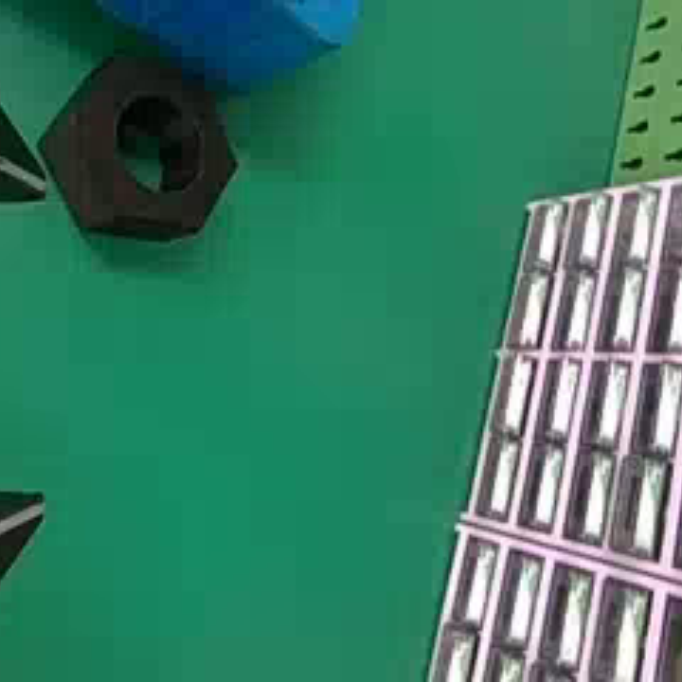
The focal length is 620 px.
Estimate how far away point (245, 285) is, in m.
0.415
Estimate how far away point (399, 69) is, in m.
0.509
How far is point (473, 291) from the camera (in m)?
0.579
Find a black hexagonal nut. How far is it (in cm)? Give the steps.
Location: (137, 98)
Opposite edges: (64, 109), (213, 202)
Apparent span = √((213 - 64)² + (202 - 109)²) = 176 px
Actual span ≈ 8.6 cm
Distance = focal length · actual span / apparent span = 620 · 8.6 / 176 = 30.3 cm
